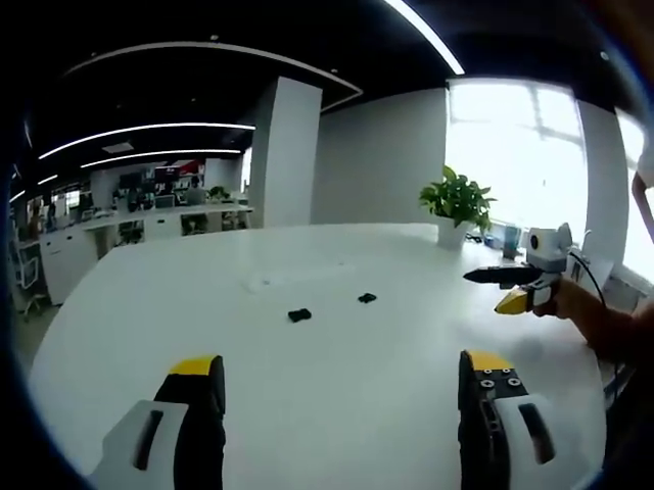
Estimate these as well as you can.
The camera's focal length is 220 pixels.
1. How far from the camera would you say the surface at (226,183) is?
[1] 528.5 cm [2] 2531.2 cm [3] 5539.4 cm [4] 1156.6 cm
1
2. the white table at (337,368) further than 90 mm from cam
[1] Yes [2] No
1
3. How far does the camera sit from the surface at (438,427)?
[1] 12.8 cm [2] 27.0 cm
1
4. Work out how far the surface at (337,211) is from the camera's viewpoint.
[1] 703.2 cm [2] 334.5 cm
2
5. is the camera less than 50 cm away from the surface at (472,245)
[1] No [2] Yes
1
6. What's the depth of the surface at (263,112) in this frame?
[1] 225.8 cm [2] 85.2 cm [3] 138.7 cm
1
